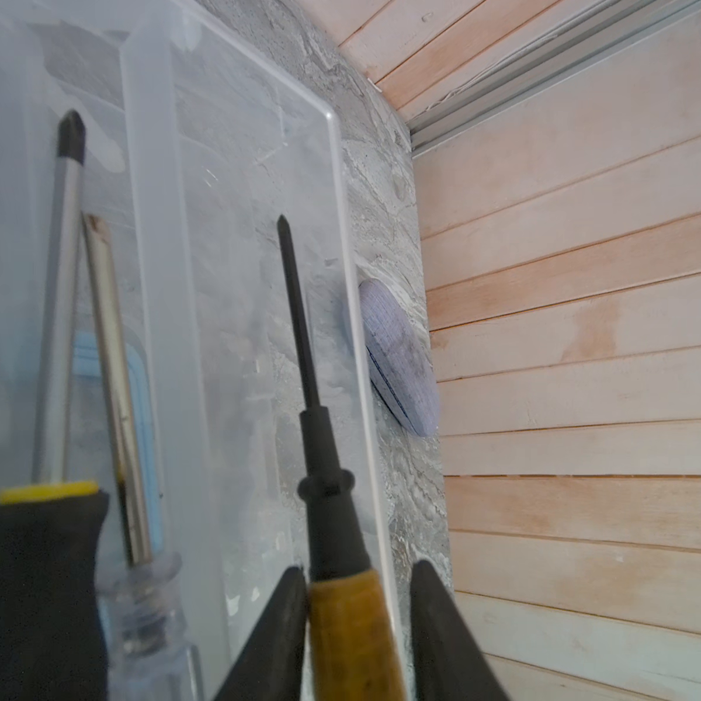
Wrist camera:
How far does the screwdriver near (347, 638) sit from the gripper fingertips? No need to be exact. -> My estimate: 13 mm.
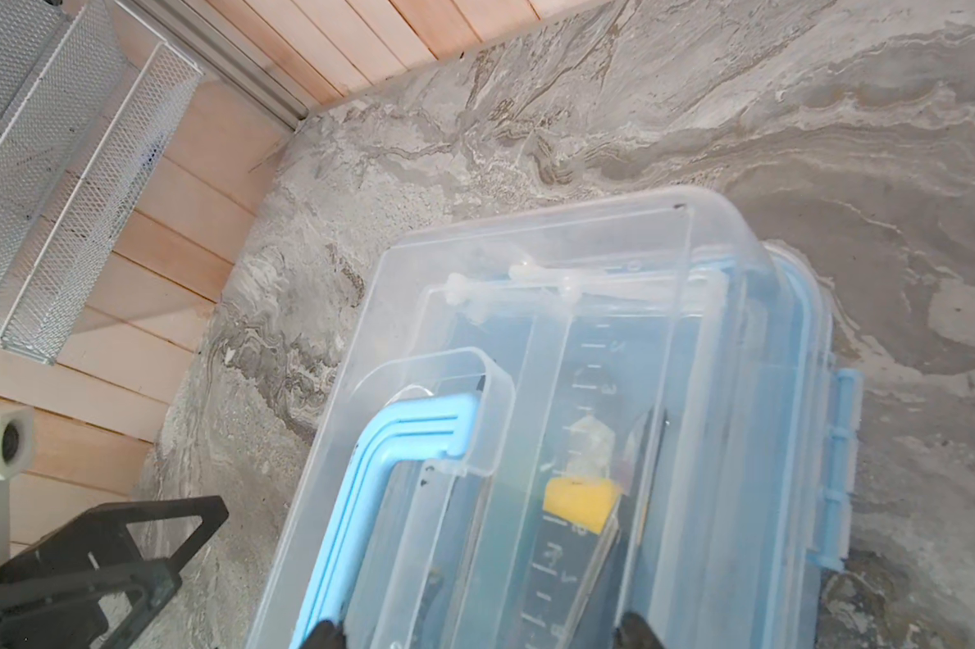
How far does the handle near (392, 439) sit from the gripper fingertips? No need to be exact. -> My estimate: 81 mm.
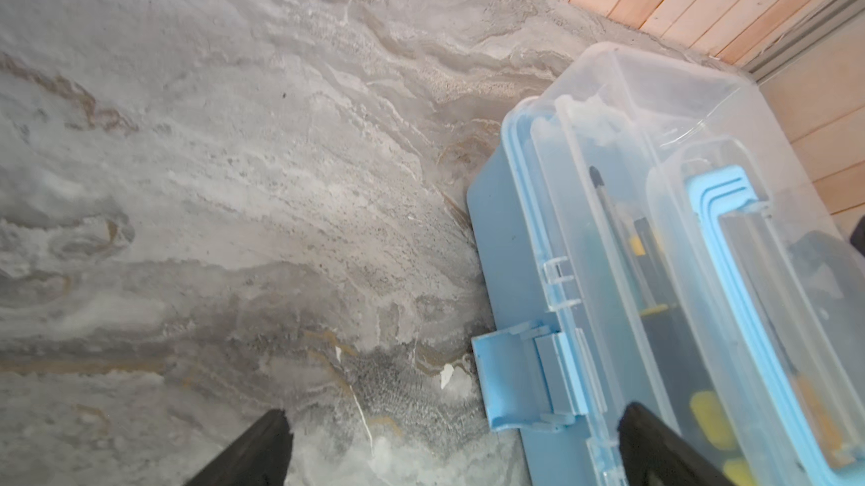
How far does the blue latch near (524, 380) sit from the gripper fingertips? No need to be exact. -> My estimate: 92 mm.
